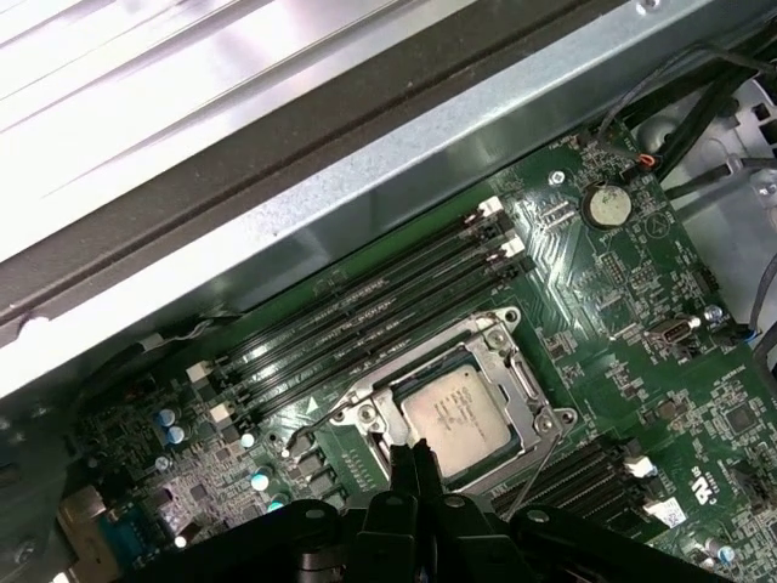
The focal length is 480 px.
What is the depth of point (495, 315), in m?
0.22
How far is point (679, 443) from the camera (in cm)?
23.1
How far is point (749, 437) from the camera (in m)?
0.23
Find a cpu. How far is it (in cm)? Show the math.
Pixel: (459, 419)
Edges: (434, 381), (480, 462)
Size in pixels = sqrt((480 - 434)**2 + (462 - 381)**2) = 93 px
True size ~ 4.3 cm
Distance = focal length * true size / size in pixels = 480 * 4.3 / 93 = 22.2 cm
